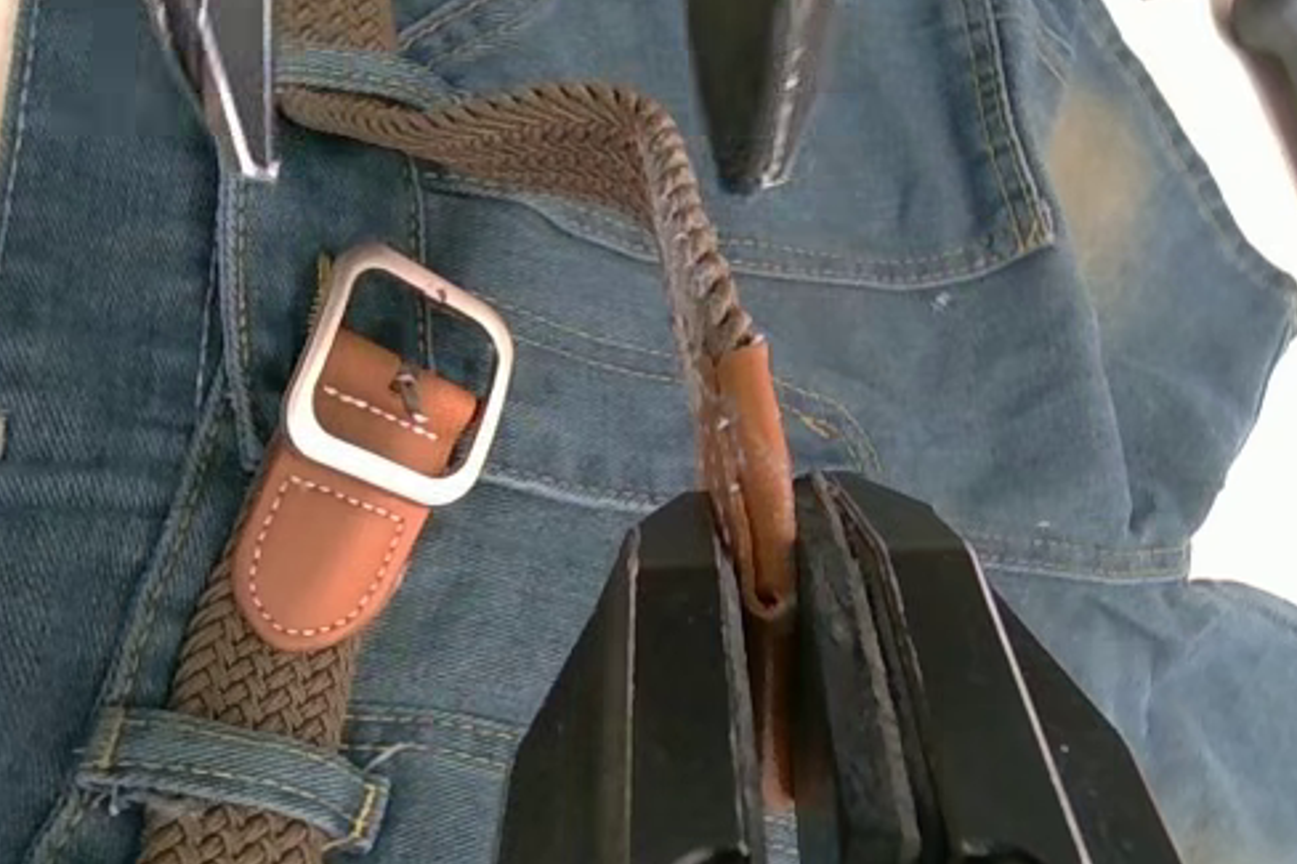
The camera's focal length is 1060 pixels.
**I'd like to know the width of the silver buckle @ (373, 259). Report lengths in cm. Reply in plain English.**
The estimated width of the silver buckle @ (373, 259) is 4.0 cm.

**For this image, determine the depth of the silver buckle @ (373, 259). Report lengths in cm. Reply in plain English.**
Relative to the camera, the silver buckle @ (373, 259) sits at a depth of 20.7 cm.

